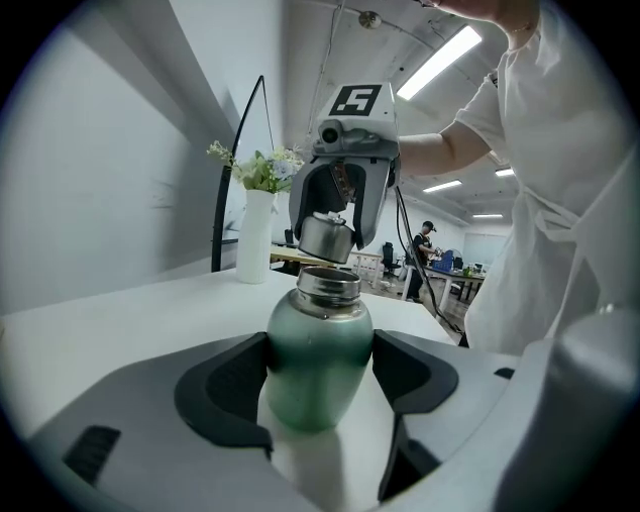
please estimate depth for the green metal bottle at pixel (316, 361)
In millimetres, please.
It's 81mm away.
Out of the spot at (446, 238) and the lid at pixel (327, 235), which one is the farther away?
The spot at (446, 238), by depth.
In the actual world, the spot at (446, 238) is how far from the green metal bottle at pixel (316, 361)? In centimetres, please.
Best guess: 604.1cm.
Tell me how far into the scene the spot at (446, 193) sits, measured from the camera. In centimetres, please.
Somewhere near 371.4cm.
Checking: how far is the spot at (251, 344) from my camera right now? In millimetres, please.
I'd say 80mm.
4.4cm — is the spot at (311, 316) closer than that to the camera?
No
